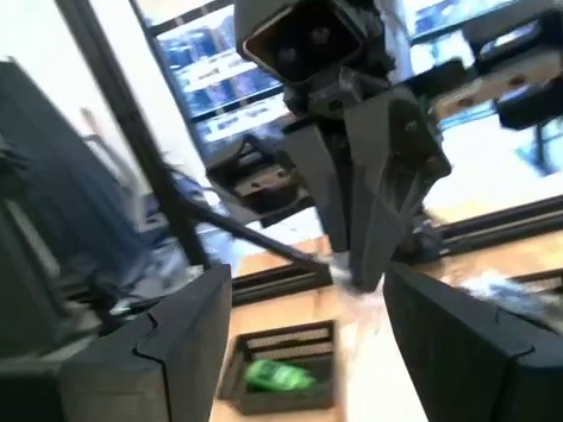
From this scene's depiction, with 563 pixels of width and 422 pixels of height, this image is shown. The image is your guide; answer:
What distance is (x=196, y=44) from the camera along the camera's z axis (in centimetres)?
348.2

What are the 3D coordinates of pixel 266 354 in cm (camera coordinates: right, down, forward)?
(-2.3, 21.3, 56.9)

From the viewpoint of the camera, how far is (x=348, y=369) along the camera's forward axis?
520mm

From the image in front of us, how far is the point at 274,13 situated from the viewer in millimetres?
162

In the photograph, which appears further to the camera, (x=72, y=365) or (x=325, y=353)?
(x=325, y=353)

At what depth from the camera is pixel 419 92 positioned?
174 millimetres

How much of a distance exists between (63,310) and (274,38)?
308.3 centimetres

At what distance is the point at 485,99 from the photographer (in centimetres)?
16.6

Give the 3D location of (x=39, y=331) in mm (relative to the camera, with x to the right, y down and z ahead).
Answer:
(-1593, 793, 2505)

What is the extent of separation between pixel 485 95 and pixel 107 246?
304.6 cm

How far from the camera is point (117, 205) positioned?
3.026 m

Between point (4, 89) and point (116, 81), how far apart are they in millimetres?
2449

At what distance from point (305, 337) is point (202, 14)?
3.497 metres

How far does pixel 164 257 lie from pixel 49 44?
1.963 m

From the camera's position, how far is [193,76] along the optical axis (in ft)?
11.762

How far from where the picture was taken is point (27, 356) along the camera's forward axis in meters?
2.498

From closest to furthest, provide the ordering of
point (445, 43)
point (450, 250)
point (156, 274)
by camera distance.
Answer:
point (450, 250)
point (156, 274)
point (445, 43)

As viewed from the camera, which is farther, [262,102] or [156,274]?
[262,102]

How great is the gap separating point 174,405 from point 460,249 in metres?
0.671

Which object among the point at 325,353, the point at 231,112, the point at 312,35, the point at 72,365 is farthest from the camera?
the point at 231,112

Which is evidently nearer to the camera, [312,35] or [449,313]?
[449,313]

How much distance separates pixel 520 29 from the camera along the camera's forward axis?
14.4 centimetres

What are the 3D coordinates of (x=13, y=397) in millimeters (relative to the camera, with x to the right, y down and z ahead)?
(-24, 17, 34)
